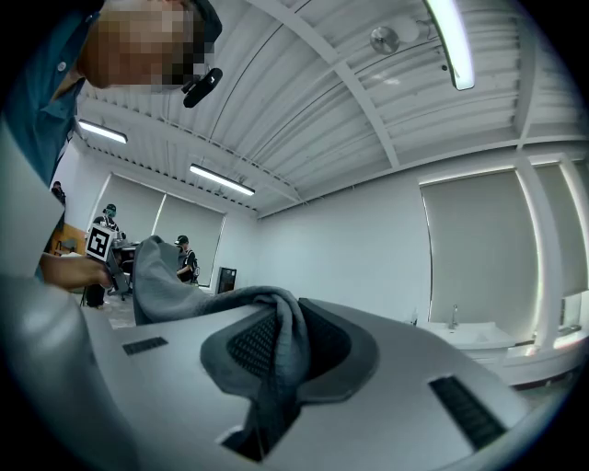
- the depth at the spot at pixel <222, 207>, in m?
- Maybe 3.60 metres.
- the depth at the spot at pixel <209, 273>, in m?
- Maybe 3.36 metres.
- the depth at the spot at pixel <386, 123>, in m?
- Maybe 1.16 metres.
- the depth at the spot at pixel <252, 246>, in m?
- Maybe 4.06 metres.
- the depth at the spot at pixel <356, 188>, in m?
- Maybe 2.14 metres.
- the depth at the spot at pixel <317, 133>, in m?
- Maybe 1.52 metres.
